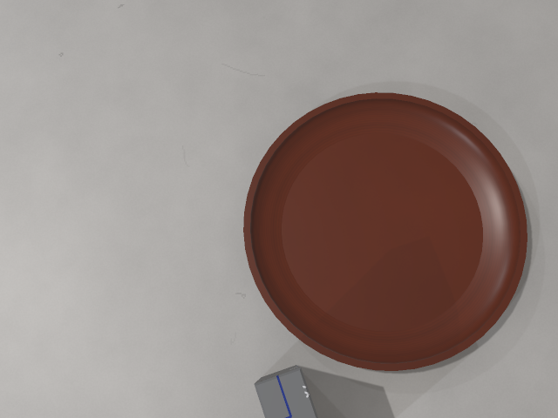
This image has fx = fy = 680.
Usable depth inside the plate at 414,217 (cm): 1.0 cm
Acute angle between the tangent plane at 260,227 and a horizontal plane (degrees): 30 deg
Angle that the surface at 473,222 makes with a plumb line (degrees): 90 deg
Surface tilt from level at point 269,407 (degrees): 1 deg
